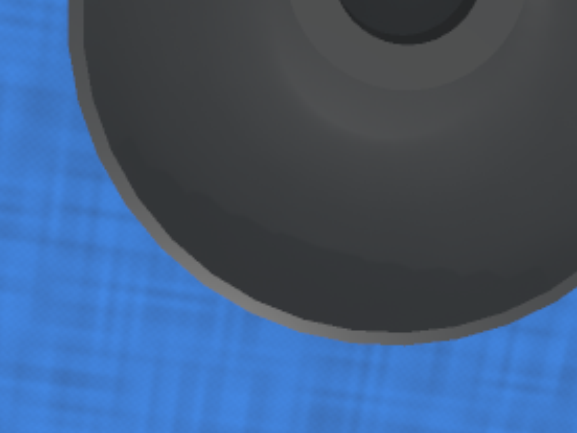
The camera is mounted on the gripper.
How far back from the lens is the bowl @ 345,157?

about 29.0 cm

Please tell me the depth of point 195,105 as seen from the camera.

about 28.0 cm

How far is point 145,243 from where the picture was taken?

about 30.1 cm

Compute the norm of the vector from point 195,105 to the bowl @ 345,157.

about 3.7 cm

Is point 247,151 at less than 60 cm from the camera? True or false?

true

